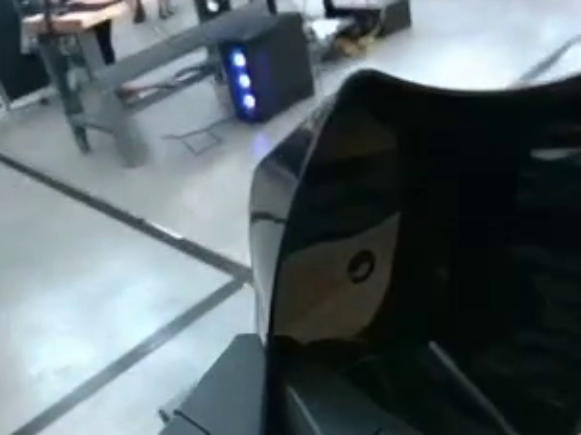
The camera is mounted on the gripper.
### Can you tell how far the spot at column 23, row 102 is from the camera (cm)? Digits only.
473.0

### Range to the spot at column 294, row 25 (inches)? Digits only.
135.0

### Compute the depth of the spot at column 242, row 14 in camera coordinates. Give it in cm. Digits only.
361.0

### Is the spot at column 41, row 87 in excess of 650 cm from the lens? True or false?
False

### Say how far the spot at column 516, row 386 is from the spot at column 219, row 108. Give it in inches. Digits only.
147.9

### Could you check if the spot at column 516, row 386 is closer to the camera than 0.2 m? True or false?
True

